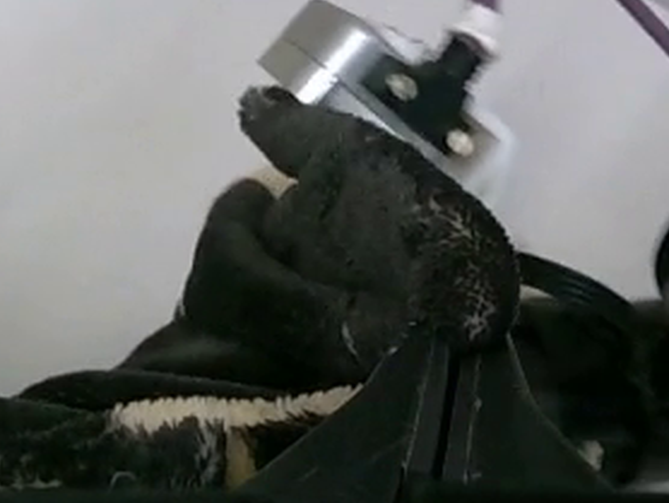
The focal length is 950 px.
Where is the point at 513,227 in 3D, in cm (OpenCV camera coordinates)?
(10.4, -1.4, 53.7)

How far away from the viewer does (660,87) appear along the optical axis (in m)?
0.580

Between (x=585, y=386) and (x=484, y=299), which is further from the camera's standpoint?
(x=585, y=386)

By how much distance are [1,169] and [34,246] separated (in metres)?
0.050

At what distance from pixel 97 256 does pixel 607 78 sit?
320 millimetres

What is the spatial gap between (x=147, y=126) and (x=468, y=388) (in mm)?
466

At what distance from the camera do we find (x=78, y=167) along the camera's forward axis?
542 mm

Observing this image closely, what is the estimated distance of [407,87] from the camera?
21.3cm

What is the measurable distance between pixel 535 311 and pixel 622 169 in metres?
0.329

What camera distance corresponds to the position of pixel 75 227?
52.8 centimetres

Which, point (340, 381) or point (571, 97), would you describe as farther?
point (571, 97)

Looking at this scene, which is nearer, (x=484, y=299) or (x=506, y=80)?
(x=484, y=299)

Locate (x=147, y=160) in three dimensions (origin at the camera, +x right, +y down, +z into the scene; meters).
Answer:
(-0.100, -0.051, 0.545)

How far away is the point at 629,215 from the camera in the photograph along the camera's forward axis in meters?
0.543

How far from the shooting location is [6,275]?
20.35 inches

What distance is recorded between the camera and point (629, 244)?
0.536m

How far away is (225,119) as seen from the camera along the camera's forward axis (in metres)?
0.557
